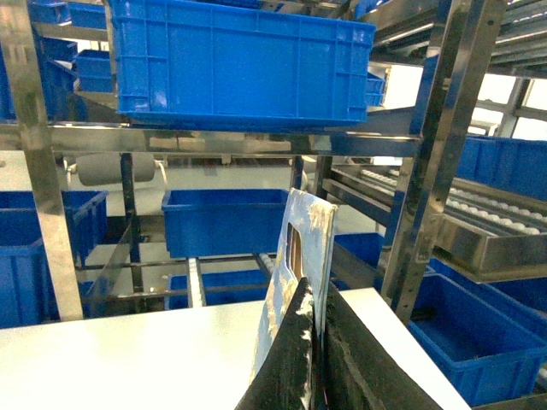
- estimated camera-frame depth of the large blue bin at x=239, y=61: 529 mm
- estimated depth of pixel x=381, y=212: 1006 mm
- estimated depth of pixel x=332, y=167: 1350 mm
